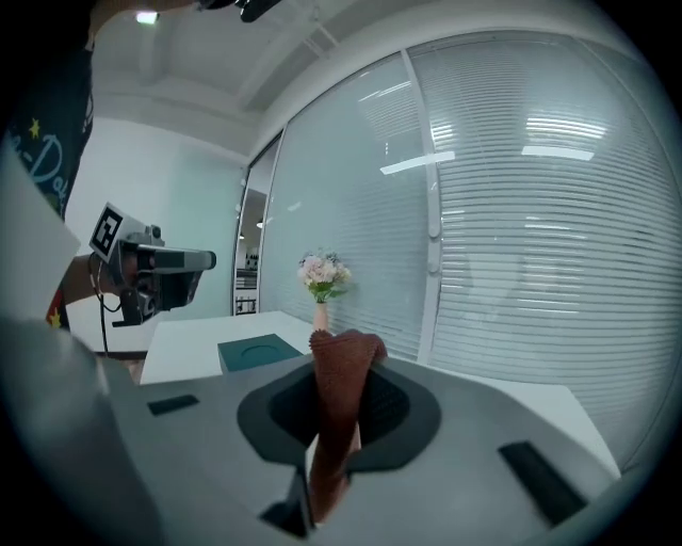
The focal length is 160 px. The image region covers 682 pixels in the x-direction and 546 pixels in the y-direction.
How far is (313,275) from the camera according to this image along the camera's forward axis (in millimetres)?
495

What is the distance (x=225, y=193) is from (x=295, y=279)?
1.679 m

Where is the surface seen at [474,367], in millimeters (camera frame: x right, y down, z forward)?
(344, 252, 313)

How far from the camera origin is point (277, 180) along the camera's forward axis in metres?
1.062

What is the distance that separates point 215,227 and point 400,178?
194.1cm

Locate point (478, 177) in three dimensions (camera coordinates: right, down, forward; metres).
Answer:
(0.373, -0.257, 0.326)

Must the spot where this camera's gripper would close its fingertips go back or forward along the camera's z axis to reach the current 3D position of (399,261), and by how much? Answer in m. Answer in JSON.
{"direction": "forward", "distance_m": 0.376}

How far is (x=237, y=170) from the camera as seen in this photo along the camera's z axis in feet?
5.325

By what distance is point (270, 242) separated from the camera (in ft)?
3.380

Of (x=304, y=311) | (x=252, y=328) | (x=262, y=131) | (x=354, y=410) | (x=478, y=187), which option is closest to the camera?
(x=354, y=410)

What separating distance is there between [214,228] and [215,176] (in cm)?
63.7

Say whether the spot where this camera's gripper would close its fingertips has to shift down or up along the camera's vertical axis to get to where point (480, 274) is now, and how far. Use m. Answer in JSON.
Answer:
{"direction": "up", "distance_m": 0.044}

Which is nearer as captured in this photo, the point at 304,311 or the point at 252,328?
the point at 252,328

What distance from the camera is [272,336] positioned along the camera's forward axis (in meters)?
0.381

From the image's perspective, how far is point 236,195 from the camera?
5.459 feet

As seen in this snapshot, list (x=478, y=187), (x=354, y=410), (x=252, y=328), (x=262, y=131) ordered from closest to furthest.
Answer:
(x=354, y=410) → (x=478, y=187) → (x=252, y=328) → (x=262, y=131)

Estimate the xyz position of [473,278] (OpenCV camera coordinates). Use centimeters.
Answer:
(32.9, 2.0, 34.0)

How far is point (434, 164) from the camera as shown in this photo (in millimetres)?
405

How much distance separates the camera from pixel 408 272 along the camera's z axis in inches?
18.15

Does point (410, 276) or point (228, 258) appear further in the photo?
point (228, 258)

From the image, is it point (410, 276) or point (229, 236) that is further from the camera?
point (229, 236)

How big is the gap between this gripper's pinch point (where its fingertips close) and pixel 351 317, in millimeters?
499

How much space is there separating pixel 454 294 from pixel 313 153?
981 millimetres

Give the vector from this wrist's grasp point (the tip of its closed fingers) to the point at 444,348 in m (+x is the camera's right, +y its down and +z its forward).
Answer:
(0.284, 0.157, 0.264)

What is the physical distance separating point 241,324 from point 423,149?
3.100 ft

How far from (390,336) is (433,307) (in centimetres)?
16.9

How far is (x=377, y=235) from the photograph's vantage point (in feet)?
1.753
